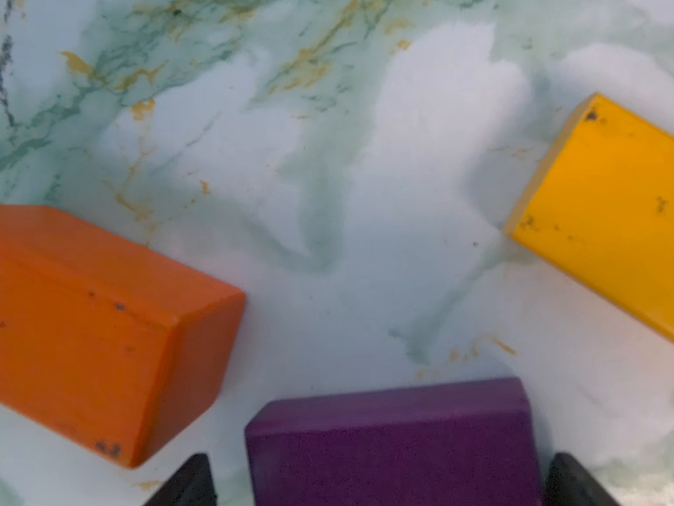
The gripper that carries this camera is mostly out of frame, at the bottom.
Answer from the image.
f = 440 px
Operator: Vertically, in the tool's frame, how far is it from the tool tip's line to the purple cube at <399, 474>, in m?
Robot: 0.006 m up
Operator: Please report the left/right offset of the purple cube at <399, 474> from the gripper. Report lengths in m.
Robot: 0.006 m to the right
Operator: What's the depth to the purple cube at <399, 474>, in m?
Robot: 0.089 m
